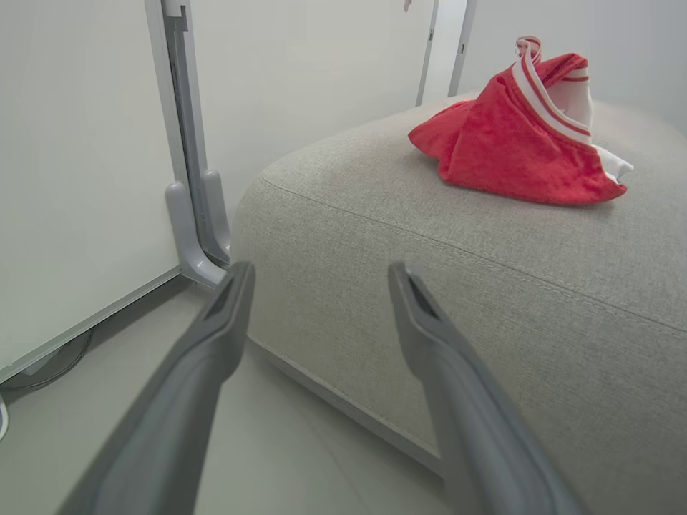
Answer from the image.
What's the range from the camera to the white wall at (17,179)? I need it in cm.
The camera is 38.8 centimetres from the white wall at (17,179).
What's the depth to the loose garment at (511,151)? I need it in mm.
Close to 293 millimetres.
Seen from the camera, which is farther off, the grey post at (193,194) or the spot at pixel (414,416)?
Farther: the grey post at (193,194)
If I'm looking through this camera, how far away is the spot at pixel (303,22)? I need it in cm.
It's roughly 69.7 centimetres from the lens.
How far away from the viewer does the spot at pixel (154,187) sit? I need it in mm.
Approximately 553 millimetres.
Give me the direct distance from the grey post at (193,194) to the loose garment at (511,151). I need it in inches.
I get 21.4 inches.
